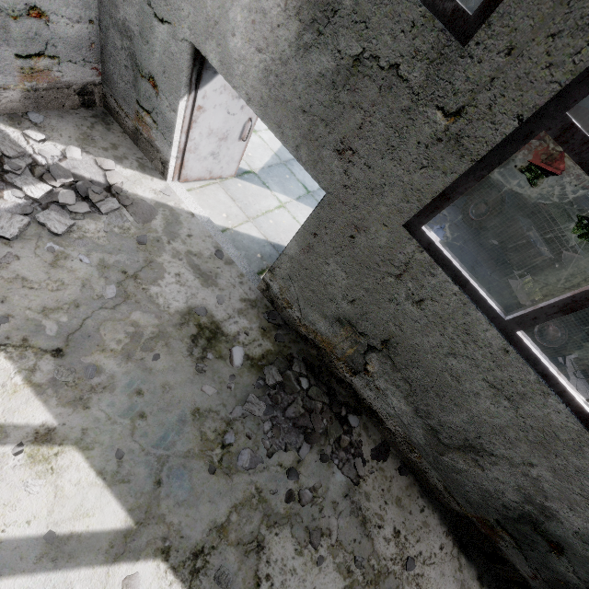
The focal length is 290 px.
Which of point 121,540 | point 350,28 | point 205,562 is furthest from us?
point 205,562

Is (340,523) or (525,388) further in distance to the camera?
(340,523)

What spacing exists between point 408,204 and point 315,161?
109 cm

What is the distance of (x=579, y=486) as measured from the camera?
3.05m

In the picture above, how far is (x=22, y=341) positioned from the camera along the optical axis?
321cm

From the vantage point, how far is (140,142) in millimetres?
5000

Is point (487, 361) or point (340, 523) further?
point (340, 523)

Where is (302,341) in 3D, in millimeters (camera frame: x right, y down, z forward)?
(129, 784, 4871)

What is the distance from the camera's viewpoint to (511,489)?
3.63m

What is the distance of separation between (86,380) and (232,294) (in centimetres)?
215

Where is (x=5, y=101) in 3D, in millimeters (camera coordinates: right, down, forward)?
(-4114, -2749, 4199)

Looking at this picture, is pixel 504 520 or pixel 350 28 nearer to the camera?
pixel 350 28

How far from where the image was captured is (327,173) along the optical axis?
3.12 m

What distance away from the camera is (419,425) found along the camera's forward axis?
4.10 meters

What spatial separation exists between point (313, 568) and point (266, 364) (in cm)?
246

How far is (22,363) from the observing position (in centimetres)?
313

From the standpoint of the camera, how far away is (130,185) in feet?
15.5

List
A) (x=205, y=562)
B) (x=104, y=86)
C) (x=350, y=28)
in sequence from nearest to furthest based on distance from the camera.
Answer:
(x=350, y=28), (x=205, y=562), (x=104, y=86)

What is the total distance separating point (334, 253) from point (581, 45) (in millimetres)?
2400

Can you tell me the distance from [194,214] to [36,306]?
2.56 meters

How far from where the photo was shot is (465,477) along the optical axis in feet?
13.2

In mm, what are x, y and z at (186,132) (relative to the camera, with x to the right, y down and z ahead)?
(-1628, -2445, 4434)

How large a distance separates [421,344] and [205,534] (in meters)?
3.17
